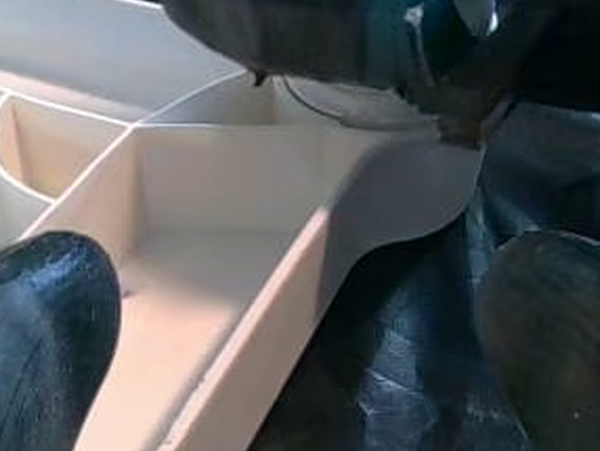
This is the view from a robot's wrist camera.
camera distance the point at x=450, y=227 minus the point at x=204, y=298: 28 mm
less depth (the point at x=573, y=7 vs the point at x=330, y=166): the point at x=573, y=7
the point at x=319, y=179 depth (from camera): 190 mm
farther object (the point at x=340, y=101 | the point at x=542, y=173): the point at x=542, y=173
distance between the point at x=330, y=166 and the point at x=542, y=173: 69 mm
line length the point at x=340, y=101 to the point at x=204, y=298: 52 mm
